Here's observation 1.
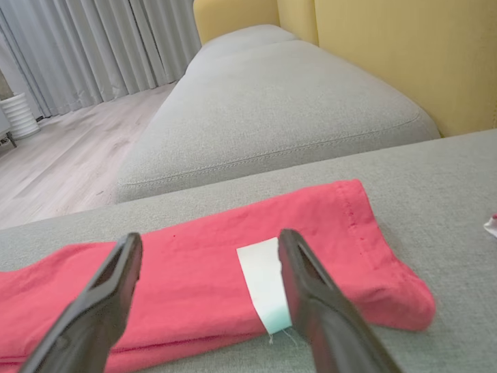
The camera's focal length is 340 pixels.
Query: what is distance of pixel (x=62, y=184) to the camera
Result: 160.5 centimetres.
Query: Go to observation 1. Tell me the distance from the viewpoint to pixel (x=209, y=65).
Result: 130.8 centimetres.
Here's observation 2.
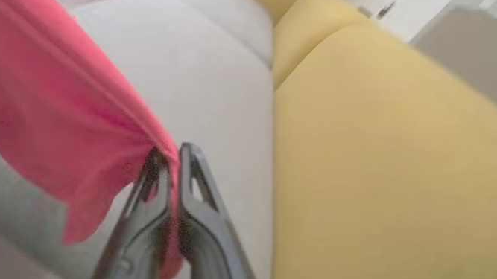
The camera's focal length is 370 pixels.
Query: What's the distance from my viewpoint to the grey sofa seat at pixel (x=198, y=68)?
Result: 82.2 centimetres.
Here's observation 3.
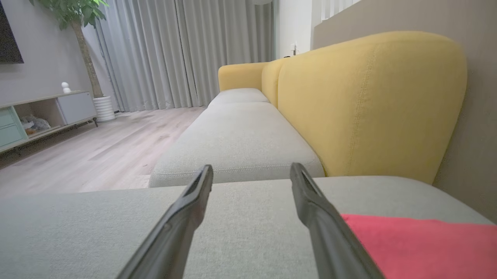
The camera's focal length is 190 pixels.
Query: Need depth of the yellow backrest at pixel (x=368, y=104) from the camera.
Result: 45.8 centimetres.
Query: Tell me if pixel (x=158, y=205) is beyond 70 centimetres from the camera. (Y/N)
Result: N.
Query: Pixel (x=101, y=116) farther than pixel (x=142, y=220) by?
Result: 247.5 centimetres.
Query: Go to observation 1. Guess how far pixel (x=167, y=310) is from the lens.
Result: 18.7 centimetres.
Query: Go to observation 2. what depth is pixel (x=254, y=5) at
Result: 222.5 centimetres.
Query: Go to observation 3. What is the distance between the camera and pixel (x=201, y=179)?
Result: 9.7 centimetres.
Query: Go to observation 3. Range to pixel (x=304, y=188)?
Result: 8.7 centimetres.
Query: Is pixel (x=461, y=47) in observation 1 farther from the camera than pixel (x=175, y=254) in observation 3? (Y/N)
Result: Y.
